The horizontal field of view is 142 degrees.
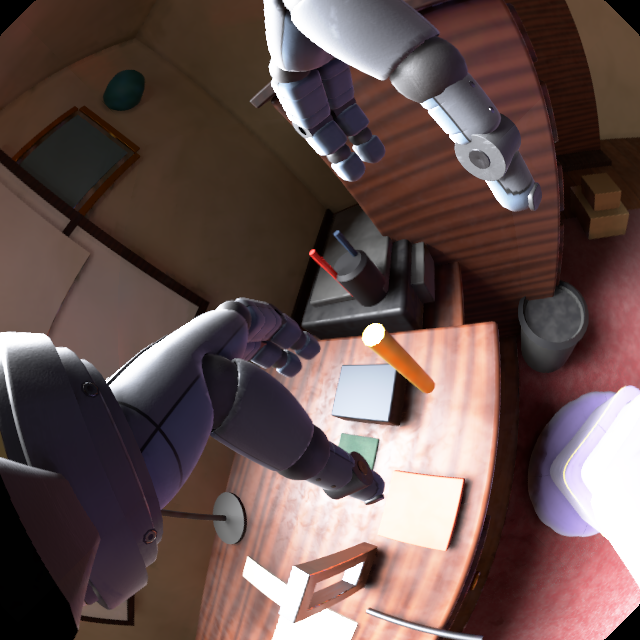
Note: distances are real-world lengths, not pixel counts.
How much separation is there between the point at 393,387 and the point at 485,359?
0.194m

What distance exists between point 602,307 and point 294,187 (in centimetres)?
261.6

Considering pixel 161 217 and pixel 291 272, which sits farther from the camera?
pixel 291 272

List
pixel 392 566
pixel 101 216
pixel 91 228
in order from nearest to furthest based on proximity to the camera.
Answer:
1. pixel 392 566
2. pixel 91 228
3. pixel 101 216

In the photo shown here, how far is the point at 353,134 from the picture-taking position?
0.395ft

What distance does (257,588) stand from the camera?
16.42 inches

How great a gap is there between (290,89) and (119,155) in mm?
1795

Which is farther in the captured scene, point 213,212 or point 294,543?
point 213,212

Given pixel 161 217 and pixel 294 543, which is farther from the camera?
pixel 161 217

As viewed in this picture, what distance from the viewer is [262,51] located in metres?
1.194

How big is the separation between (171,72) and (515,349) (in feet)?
10.652

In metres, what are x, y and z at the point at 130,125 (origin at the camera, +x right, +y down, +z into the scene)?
(-1.317, -1.352, 1.076)

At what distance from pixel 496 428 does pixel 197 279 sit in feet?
5.422

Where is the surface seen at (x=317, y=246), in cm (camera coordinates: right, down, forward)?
(-2.4, -71.0, 242.5)

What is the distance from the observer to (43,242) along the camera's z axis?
67.4 centimetres

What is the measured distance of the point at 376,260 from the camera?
70.6 cm

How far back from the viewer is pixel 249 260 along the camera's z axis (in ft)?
6.050

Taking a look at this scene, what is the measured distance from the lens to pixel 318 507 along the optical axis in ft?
1.587

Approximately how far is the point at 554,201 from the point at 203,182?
197.8cm

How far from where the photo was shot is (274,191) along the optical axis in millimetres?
2113

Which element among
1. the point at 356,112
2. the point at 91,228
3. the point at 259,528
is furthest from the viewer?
the point at 91,228

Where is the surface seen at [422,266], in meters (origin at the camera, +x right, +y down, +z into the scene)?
(0.284, -0.148, 0.666)

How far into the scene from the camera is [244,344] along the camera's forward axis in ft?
0.318
